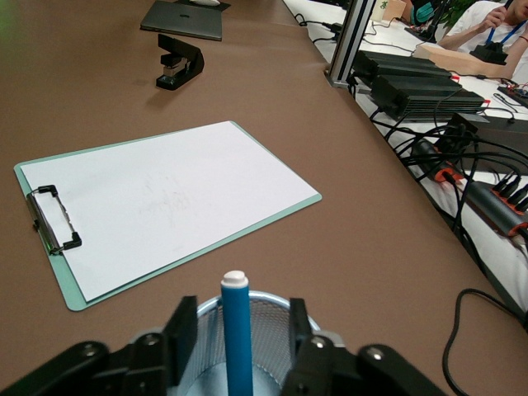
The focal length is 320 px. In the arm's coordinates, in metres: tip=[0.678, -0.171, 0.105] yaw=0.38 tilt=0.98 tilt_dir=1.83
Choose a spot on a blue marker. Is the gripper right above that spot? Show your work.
Blue marker: at (238, 338)
Where the gripper would land: (244, 315)
Gap right in the picture ≈ -0.002 m
Gap up in the picture ≈ -0.011 m
Picture right, in the arm's axes = (cos(yaw), sin(yaw)) = (cos(0.38), sin(0.38)) = (0.929, 0.371)
Picture up, in the arm's axes = (-sin(yaw), cos(yaw)) = (-0.371, 0.929)
Move = gap right * picture right + gap up * picture up = -0.002 * (0.929, 0.371) + (-0.011) * (-0.371, 0.929) = (0.002, -0.011) m
New position = tip + move = (0.678, -0.171) + (0.002, -0.011) = (0.680, -0.182) m
Distance to move = sqrt(0.002^2 + (-0.011)^2) = 0.011 m
Lined up (within 0.02 m)? 0.011 < 0.02, so yes
